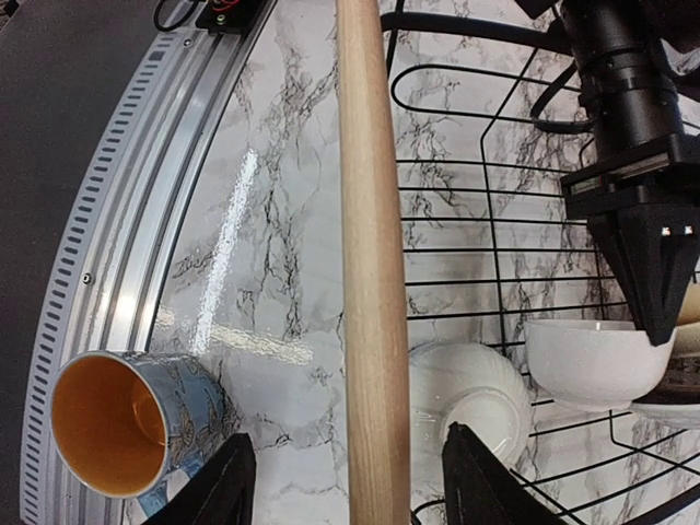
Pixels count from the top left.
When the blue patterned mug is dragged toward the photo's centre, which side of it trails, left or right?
Left
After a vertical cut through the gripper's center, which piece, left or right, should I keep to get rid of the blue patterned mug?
Right
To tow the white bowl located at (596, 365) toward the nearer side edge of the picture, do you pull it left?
No
